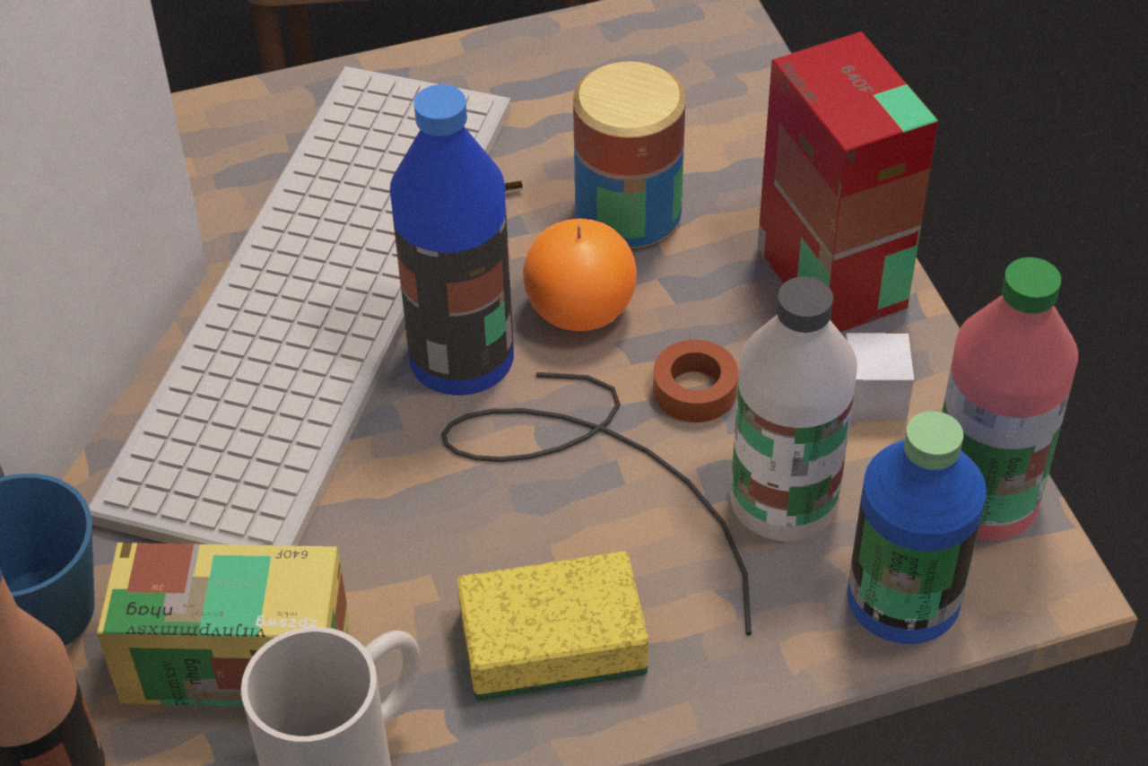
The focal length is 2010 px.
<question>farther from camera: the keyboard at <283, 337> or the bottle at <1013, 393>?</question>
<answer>the keyboard</answer>
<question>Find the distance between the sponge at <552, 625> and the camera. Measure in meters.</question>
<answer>1.13 m</answer>
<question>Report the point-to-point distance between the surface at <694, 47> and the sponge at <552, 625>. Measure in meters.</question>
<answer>0.56 m</answer>
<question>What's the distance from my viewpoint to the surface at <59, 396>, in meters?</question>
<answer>1.22 m</answer>
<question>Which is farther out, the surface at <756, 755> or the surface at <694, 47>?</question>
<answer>the surface at <756, 755></answer>
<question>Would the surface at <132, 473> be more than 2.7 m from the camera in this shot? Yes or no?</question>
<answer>no</answer>
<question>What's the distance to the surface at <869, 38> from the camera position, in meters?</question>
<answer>2.90 m</answer>
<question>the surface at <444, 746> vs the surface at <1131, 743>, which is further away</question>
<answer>the surface at <1131, 743></answer>
